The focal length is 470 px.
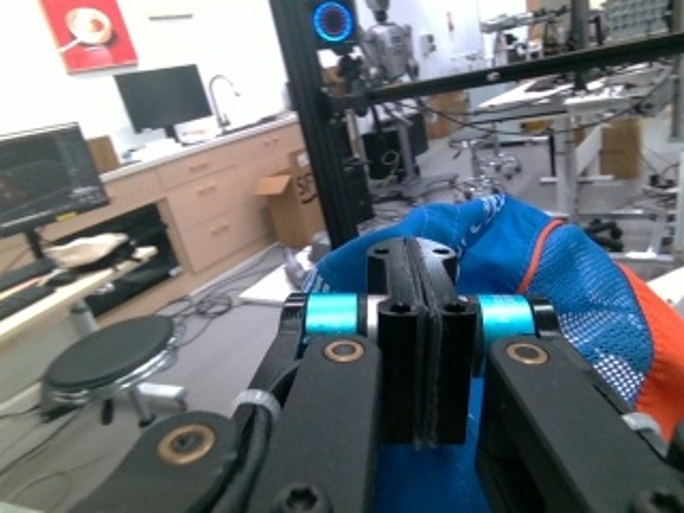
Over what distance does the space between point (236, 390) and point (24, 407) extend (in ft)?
3.415

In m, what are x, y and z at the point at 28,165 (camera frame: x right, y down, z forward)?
(-1.095, -0.318, 1.666)

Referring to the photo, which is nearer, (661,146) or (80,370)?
(80,370)

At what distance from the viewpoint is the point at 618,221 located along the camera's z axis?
248.2 centimetres

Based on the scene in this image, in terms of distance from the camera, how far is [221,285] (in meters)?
2.958

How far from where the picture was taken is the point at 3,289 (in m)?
1.577

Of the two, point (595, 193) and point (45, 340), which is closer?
point (45, 340)

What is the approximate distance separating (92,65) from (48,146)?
1.634m

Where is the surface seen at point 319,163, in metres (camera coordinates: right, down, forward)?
(-0.070, -0.297, 1.488)

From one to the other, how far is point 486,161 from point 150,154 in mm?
2571

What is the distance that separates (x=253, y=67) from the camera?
3.832 m

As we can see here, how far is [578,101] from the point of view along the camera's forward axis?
1.761 m

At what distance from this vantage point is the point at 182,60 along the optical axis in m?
3.367

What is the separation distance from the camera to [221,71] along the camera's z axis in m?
3.614

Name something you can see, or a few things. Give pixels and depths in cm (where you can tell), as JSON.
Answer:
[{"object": "cap", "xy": [561, 289]}, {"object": "dark computer monitor", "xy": [7, 182], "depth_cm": 161.7}]

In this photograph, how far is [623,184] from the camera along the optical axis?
9.619ft

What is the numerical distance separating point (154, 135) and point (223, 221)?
75.2 cm

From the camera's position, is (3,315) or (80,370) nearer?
(80,370)
